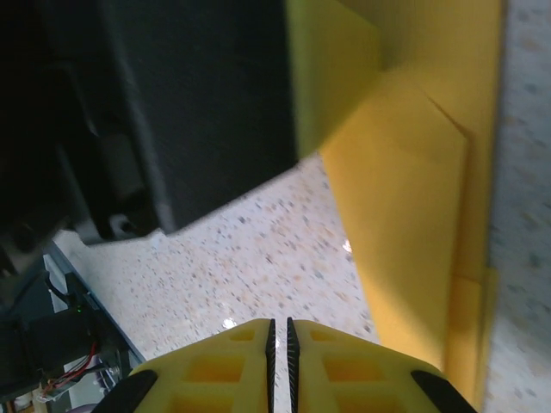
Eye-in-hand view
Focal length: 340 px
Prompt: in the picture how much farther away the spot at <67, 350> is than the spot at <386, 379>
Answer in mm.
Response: around 323 mm

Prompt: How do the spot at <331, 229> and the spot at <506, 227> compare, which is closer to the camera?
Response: the spot at <506, 227>

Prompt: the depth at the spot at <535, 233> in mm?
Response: around 82 mm

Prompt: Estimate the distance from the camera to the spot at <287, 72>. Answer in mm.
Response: around 66 mm

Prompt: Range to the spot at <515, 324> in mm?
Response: around 90 mm

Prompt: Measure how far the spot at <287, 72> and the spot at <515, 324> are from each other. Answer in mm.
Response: around 88 mm

